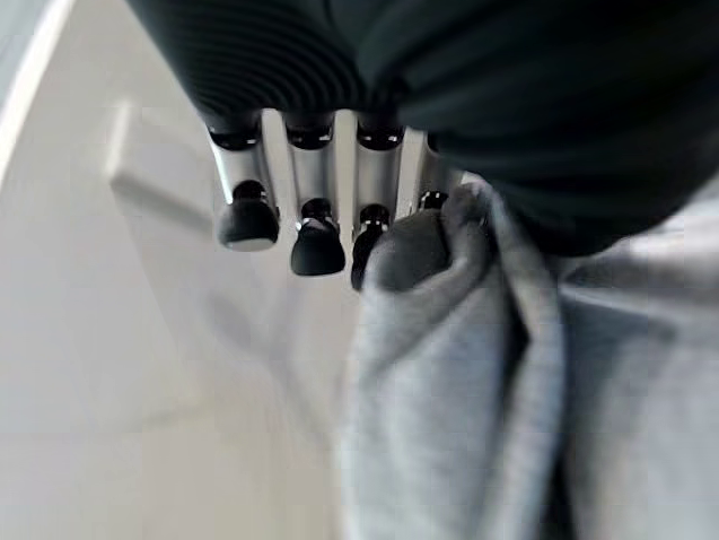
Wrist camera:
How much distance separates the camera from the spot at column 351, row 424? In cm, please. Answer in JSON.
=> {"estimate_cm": 8.1}
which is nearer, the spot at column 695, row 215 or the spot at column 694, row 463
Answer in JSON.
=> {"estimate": "spot at column 694, row 463"}
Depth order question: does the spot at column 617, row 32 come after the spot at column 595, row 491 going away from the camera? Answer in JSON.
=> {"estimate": false}
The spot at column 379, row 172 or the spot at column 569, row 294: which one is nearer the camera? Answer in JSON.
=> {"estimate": "spot at column 569, row 294"}
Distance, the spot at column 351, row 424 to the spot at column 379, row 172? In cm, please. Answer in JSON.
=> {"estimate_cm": 8.8}
